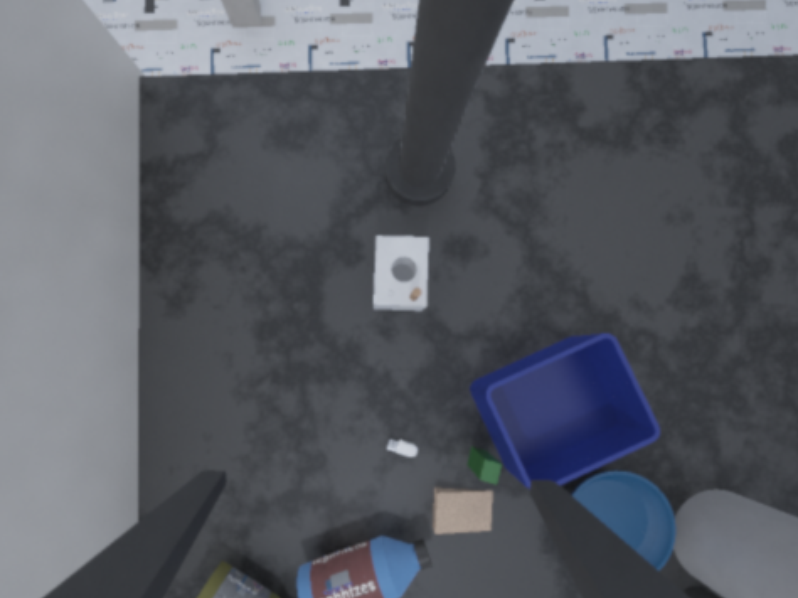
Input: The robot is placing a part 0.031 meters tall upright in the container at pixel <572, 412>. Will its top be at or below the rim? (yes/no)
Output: yes
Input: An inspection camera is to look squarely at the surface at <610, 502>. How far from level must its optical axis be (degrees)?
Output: 90
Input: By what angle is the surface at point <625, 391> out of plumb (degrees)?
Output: 0
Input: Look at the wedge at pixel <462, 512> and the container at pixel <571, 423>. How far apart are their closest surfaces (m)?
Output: 0.032
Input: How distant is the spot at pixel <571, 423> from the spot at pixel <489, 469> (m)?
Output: 0.137
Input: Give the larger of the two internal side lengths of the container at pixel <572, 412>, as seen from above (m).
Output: 0.148
